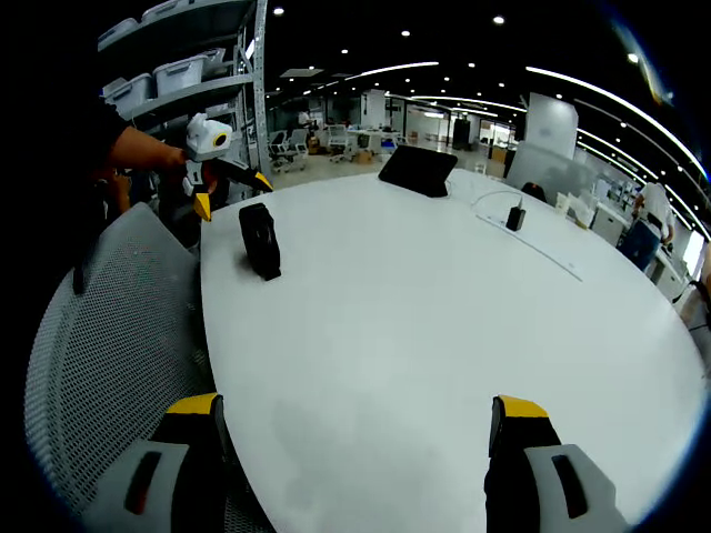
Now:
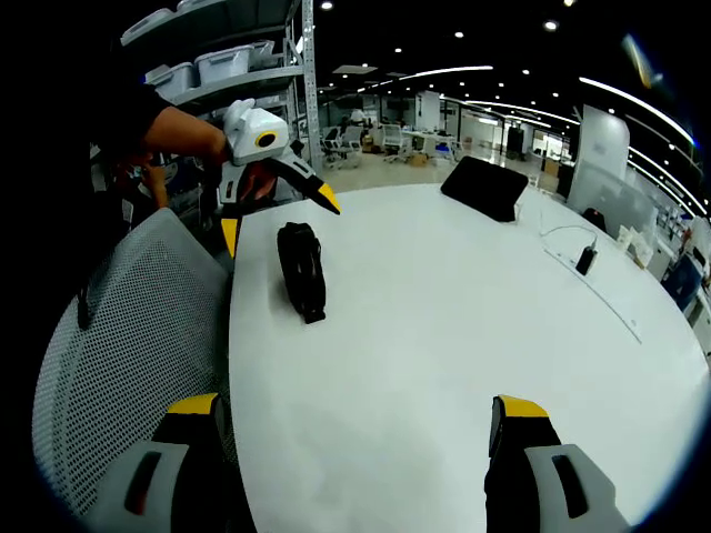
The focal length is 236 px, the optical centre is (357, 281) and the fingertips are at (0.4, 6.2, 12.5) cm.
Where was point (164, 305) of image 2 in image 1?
[144, 291]
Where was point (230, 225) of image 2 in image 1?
[204, 198]
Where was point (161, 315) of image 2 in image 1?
[141, 301]
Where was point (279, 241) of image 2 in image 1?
[240, 218]
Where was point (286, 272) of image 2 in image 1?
[246, 242]
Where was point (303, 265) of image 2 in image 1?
[261, 232]
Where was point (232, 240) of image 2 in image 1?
[206, 211]
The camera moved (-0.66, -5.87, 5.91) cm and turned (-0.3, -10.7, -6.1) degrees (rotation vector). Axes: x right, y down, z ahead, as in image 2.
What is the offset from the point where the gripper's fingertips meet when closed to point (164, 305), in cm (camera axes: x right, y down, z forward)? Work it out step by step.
Same point in image 1: (144, 291)
Lens distortion: too large to triangulate
Depth: about 19.8 cm
Right of the camera: about -21.5 cm
Down from the camera: about 2.7 cm
From the fingertips = (right, down, depth) - fingertips = (-21.5, 2.7, 19.8) - (0.4, 6.2, 12.5) = (-21.9, -3.5, 7.3) cm
Between the fingers? no
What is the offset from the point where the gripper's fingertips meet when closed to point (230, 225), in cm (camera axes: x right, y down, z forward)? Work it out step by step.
Same point in image 1: (204, 198)
Lens distortion: too large to triangulate
Depth: about 25.2 cm
Right of the camera: about -15.4 cm
Down from the camera: about -6.8 cm
From the fingertips = (right, down, depth) - fingertips = (-15.4, -6.8, 25.2) - (0.4, 6.2, 12.5) = (-15.8, -13.0, 12.7) cm
Between the fingers? no
